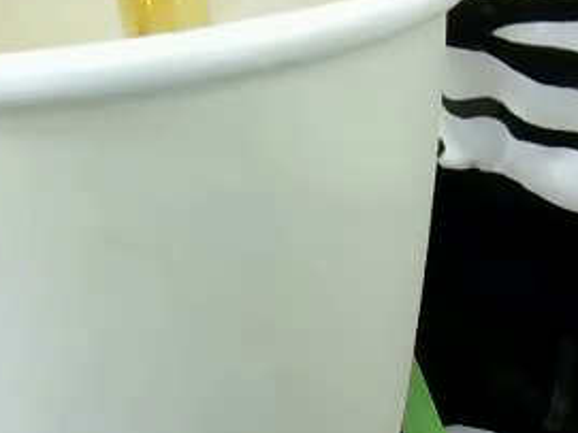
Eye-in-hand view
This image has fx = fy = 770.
* **the spot at (x=404, y=254) distance from lens:** 81 mm
* **the spot at (x=357, y=178) distance from lens:** 68 mm
* **the spot at (x=308, y=414) distance from lens:** 80 mm
